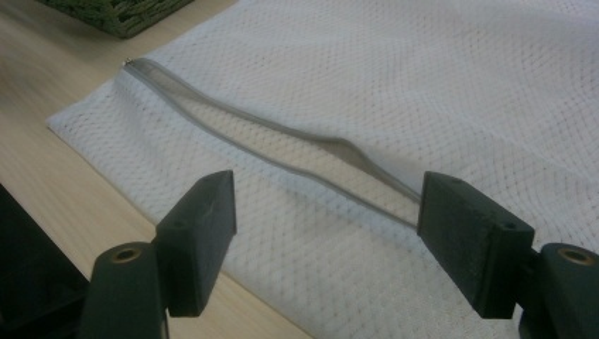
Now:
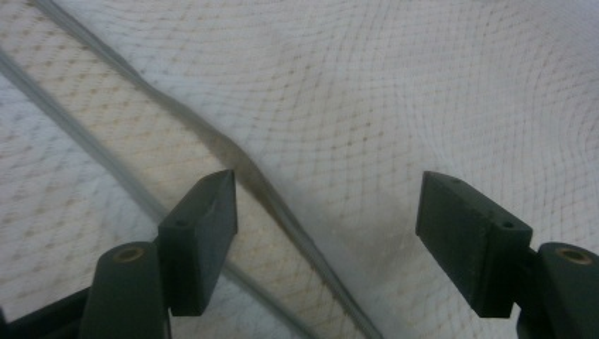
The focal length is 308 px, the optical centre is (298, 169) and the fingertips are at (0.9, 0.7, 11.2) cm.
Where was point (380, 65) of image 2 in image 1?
[407, 88]
